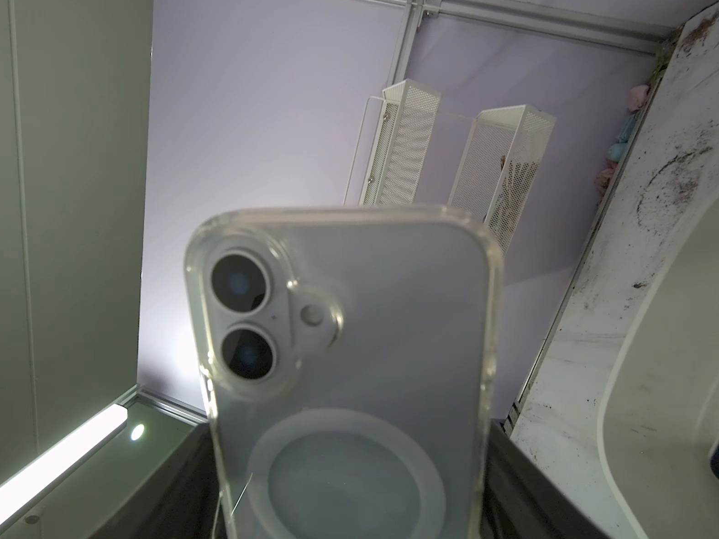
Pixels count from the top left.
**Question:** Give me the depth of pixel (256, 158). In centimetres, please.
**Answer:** 67.3

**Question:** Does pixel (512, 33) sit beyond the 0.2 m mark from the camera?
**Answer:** yes

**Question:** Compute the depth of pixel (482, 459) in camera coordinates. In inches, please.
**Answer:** 3.5

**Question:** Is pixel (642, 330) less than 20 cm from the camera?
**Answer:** no

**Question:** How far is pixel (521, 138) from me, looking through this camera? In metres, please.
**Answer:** 0.457

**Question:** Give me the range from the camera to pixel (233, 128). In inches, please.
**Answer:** 26.1

